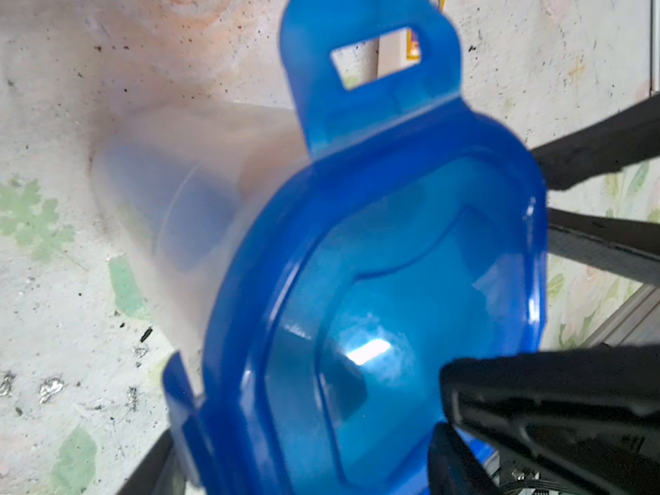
The camera sees the surface at (92, 431) at a depth of 21.1 centimetres.
Measured from the camera, the surface at (215, 435) is 7.5 centimetres away.
The estimated depth of the surface at (570, 67) from the camera is 36.9 centimetres.
